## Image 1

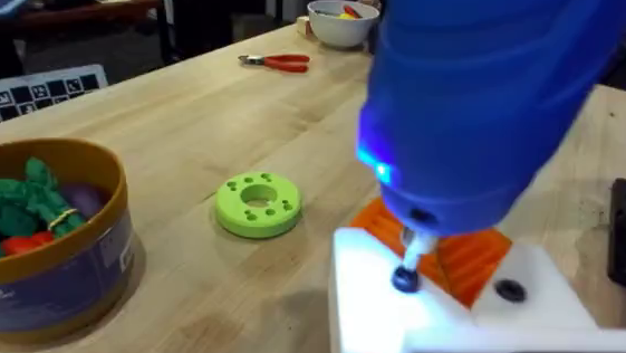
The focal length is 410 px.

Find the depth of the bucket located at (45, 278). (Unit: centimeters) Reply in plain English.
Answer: The depth is 25.1cm.
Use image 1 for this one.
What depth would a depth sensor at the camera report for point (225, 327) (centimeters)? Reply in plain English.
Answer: 31.4cm.
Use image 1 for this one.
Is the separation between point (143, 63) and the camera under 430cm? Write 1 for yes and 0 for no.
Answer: 1
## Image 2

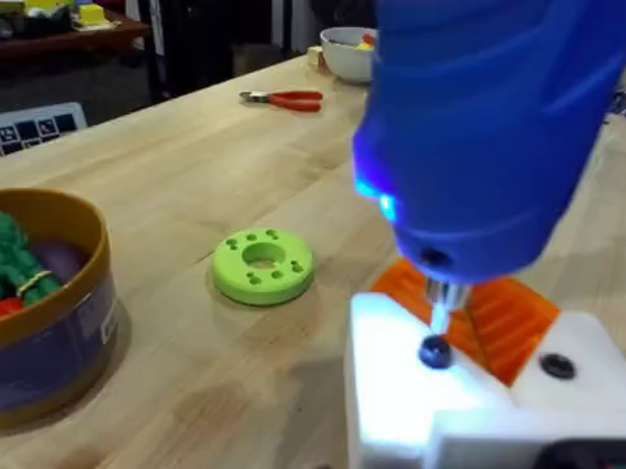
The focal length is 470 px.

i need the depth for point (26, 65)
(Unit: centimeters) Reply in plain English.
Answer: I'd estimate 343.8cm.
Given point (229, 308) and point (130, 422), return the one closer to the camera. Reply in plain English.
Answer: Point (130, 422) sits closer.
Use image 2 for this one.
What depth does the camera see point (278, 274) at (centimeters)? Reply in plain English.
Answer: Close to 40.3cm.
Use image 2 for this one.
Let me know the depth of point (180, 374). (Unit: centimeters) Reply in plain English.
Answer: Depth: 33.7cm.
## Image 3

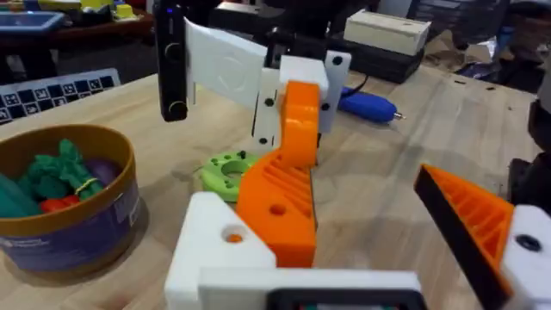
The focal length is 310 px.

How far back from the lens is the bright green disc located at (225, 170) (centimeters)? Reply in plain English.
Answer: The bright green disc located at (225, 170) sits about 43.0cm away.
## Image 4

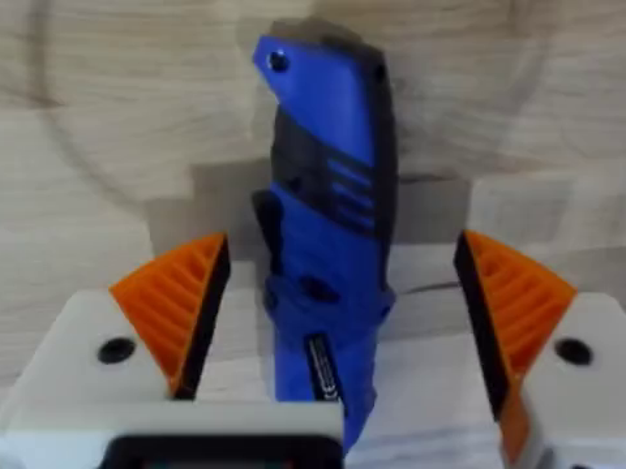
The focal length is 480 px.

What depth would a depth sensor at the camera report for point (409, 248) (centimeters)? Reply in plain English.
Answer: It's about 22.3cm away.
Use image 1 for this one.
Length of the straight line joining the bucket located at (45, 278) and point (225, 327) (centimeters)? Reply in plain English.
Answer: They're about 12.8cm apart.
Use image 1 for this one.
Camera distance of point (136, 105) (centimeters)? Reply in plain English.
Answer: It's roughly 59.6cm from the lens.
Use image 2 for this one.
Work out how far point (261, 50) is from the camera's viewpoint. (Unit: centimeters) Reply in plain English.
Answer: Looks like 231.0cm.
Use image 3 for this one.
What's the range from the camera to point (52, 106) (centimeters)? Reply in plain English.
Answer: I'd estimate 135.6cm.
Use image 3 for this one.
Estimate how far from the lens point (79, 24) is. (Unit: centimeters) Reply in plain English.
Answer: Roughly 129.9cm.
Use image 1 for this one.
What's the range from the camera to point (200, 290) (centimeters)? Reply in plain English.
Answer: Close to 34.0cm.
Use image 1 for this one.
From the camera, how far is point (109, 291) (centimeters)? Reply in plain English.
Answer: About 30.0cm from the camera.
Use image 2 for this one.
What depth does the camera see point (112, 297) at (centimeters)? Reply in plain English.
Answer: It's 32.0cm away.
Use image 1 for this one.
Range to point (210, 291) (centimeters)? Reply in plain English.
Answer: Estimated at 34.0cm.
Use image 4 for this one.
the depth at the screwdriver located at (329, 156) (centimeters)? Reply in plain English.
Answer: It's about 16.1cm away.
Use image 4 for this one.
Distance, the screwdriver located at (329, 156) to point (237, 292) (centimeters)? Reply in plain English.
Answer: Best guess: 9.7cm.
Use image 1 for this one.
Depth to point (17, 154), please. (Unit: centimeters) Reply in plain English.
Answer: 32.5cm from the camera.
